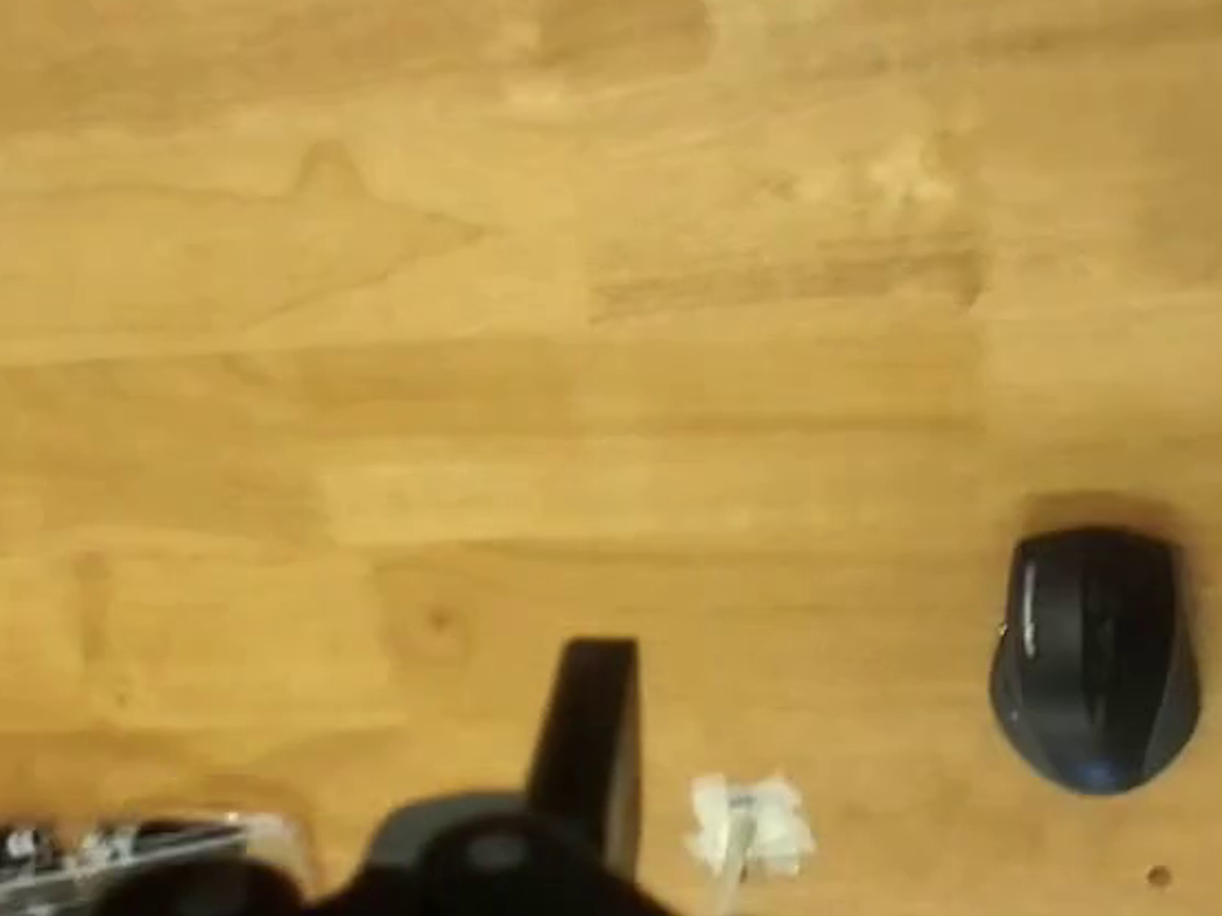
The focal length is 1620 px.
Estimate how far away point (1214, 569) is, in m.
0.553
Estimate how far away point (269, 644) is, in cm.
62.5
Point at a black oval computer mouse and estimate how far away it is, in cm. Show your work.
Pixel: (1090, 666)
Endpoints: (1096, 525), (1096, 795)
Span in pixels = 795 - 525 = 270 px
True span ≈ 9.2 cm
Distance = focal length × true span / span in pixels = 1620 × 9.2 / 270 = 55.2 cm
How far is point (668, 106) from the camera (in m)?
0.527
